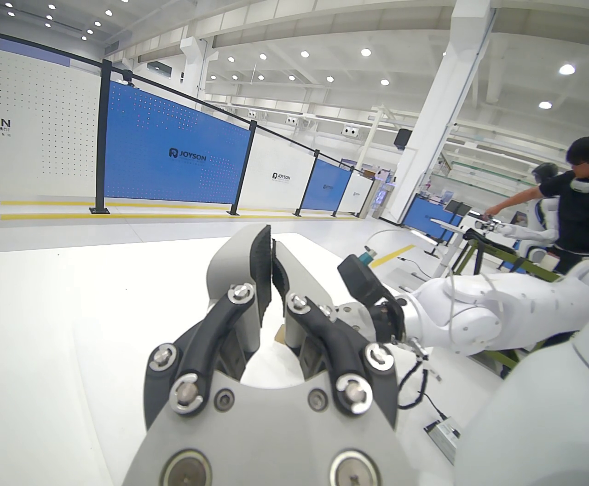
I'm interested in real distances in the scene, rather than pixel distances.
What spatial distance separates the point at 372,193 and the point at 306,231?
2967 millimetres

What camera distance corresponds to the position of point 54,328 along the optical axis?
266 millimetres

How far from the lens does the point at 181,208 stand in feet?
8.022

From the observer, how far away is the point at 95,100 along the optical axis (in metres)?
1.499

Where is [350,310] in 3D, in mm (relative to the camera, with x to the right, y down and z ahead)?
(106, 97, 323)

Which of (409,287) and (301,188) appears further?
(301,188)

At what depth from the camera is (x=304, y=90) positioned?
5.966m

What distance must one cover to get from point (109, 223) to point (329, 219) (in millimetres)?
3510

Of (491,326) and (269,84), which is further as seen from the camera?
(269,84)

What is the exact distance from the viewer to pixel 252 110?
627.7 centimetres

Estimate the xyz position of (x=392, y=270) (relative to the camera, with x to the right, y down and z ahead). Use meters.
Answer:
(1.491, 0.324, 2.839)

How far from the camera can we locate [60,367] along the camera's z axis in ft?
0.749

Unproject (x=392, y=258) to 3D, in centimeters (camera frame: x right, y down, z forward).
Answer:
(172.5, 19.5, 328.5)

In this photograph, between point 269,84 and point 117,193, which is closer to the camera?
point 117,193

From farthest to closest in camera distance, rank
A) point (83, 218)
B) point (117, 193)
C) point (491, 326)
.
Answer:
point (117, 193) > point (83, 218) > point (491, 326)

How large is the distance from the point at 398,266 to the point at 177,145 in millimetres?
3095

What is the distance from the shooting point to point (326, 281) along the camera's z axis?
631 mm

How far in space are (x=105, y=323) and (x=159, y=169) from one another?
7.010 feet

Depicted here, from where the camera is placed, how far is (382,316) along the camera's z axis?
306 mm

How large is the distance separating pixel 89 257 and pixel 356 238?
12.000 feet

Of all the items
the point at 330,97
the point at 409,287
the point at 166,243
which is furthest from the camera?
the point at 330,97

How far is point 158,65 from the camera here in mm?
6370

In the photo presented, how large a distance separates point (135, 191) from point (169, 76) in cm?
682.4
